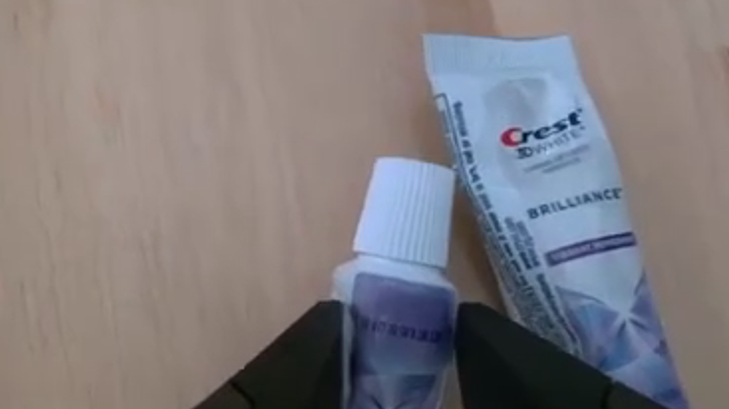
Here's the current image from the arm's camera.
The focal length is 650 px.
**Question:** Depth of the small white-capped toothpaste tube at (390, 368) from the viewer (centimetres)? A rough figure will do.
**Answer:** approximately 10 cm

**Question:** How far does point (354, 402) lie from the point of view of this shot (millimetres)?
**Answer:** approximately 105 mm

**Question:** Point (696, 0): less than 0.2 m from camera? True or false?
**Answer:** true

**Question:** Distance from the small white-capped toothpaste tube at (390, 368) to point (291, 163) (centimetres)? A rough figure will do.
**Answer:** approximately 5 cm

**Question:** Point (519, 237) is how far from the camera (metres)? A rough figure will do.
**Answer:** approximately 0.11 m

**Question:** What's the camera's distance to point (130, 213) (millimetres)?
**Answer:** approximately 131 mm

